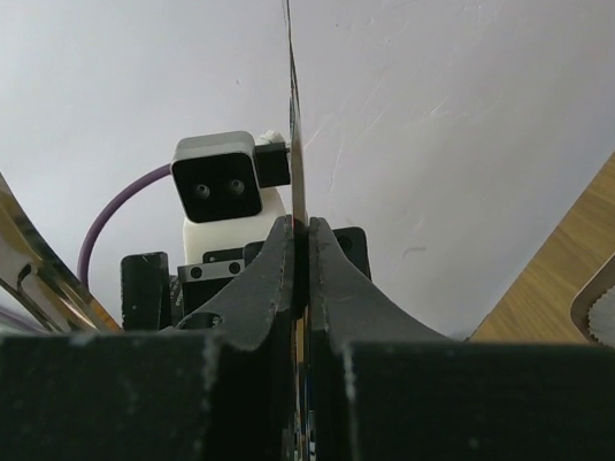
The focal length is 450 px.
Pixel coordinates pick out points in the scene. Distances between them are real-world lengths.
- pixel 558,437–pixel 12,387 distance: 39 millimetres
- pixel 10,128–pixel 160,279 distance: 487 millimetres
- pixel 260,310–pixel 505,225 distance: 592 millimetres
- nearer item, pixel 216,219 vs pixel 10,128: pixel 216,219
